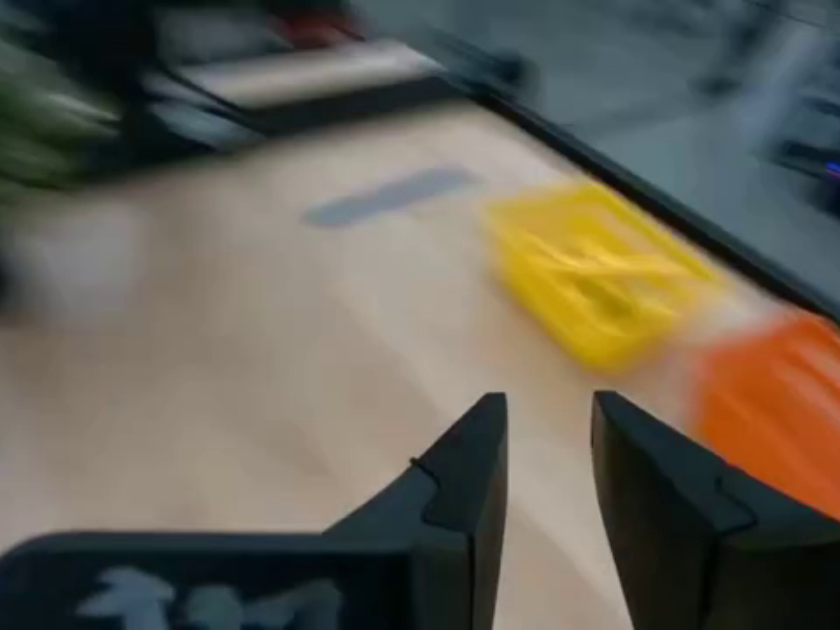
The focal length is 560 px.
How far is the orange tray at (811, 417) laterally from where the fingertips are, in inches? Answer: right 8.1 inches
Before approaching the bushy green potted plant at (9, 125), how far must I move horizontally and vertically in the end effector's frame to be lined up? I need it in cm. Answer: left 27.0 centimeters, up 4.7 centimeters
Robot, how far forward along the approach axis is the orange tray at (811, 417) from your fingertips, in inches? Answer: 9.4 inches
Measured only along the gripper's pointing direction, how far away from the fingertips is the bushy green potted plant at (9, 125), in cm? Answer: 21.9 centimeters
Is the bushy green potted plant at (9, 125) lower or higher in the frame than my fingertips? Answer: higher
